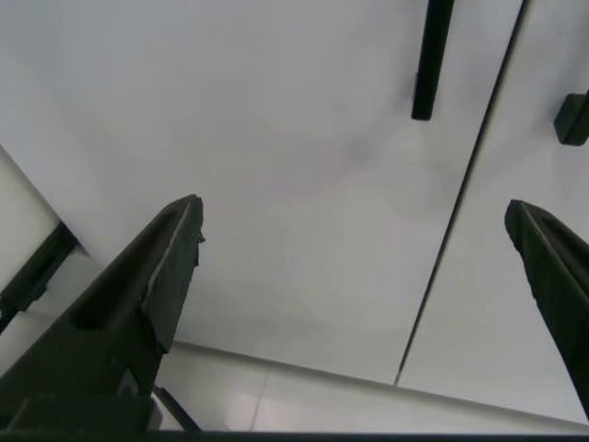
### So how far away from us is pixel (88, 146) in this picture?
35.7cm

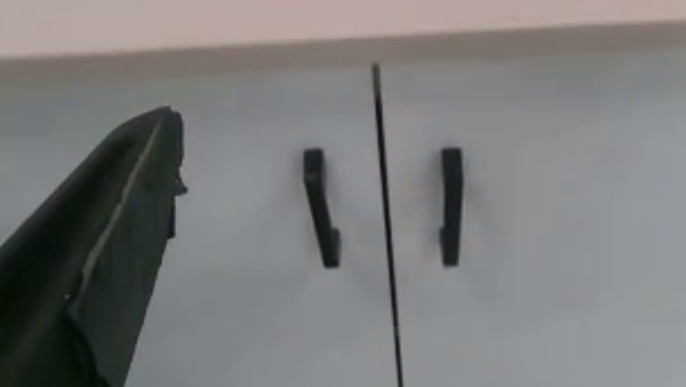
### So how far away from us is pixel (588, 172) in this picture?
45.5cm

